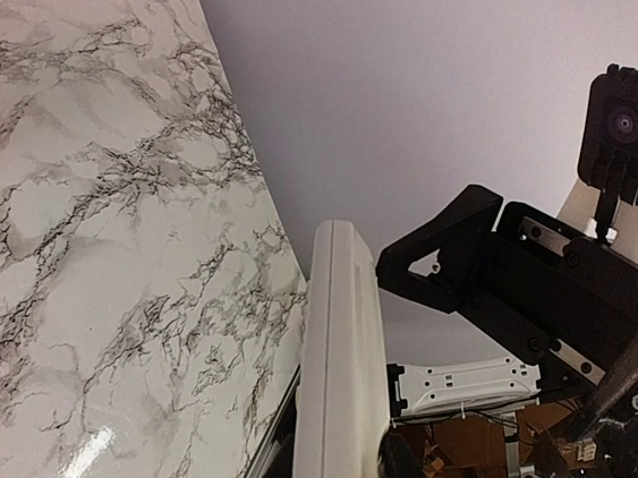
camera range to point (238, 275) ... 18.9 inches
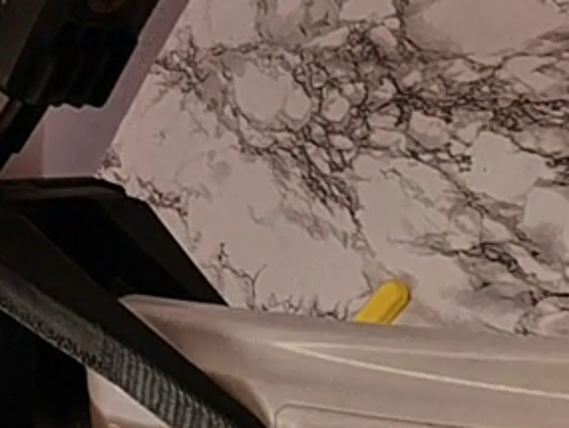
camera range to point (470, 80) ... 18.1 inches
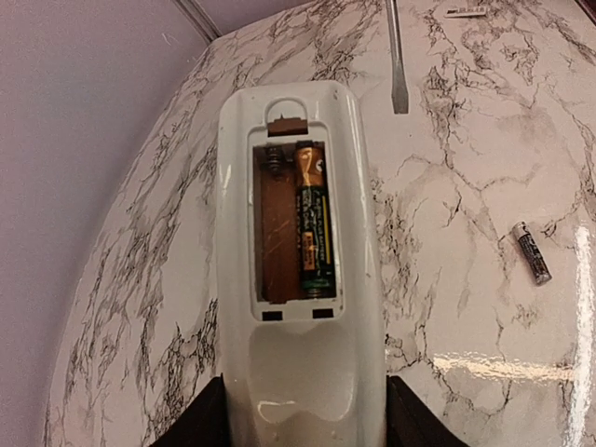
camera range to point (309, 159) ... 3.7 inches
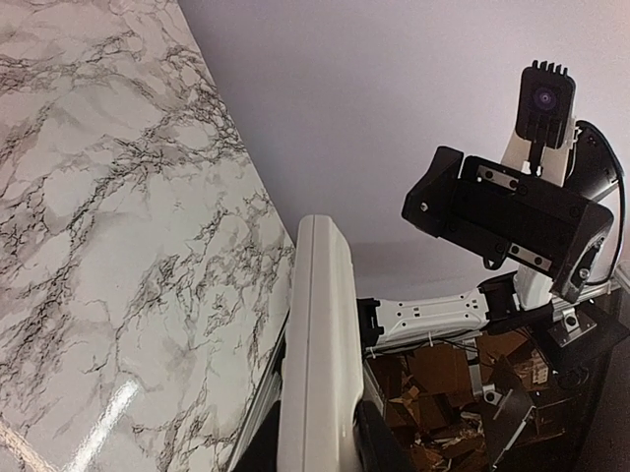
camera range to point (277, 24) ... 20.8 inches
